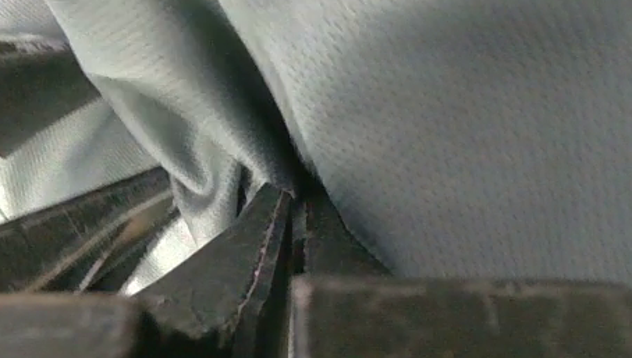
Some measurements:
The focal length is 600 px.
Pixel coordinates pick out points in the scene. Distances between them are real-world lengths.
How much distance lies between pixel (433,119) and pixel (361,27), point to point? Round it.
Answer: 2 cm.
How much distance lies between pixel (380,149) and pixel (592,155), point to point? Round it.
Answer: 4 cm.
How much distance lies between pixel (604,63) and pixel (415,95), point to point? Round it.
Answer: 3 cm.
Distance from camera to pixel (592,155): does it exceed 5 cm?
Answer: Yes.
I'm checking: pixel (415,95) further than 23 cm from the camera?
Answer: No.
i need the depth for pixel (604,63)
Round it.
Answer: 9 cm.
